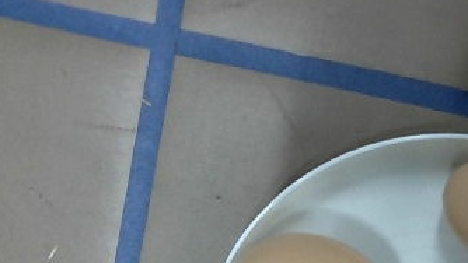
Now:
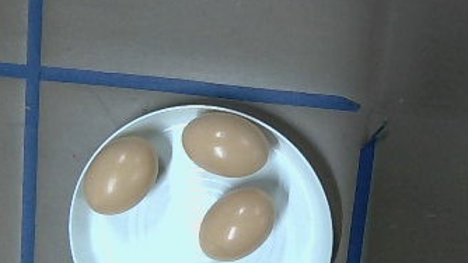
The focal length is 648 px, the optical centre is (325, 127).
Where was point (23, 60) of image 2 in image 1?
[149, 16]
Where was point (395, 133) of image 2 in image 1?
out of view
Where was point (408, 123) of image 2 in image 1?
out of view
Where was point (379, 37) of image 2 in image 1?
out of view
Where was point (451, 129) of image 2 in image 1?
out of view
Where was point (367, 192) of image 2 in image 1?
out of view
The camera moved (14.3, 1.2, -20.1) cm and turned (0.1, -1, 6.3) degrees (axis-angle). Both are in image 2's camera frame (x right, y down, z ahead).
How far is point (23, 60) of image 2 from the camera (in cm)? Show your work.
In image 1: (149, 16)
Lens distortion: small
Without the rotation = (149, 16) rotated by (-0.1, 1, -6.3) degrees = (150, 37)
Disparity in x = 150 − 23 = 127 px
Pixels from centre = 150 − 325 = -175 px
Depth = (focal length × move right − pixels from centre × move ahead) ÷ disparity = (648 × 14.3 − (-175) × (-20.1)) ÷ 127 = (9266.4 − 3517.5) ÷ 127 = 5748.9 ÷ 127 = 45.3 cm
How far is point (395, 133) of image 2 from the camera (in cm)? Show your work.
In image 1: out of view, so can't triangulate
Estimated depth ≈ 44.7 cm
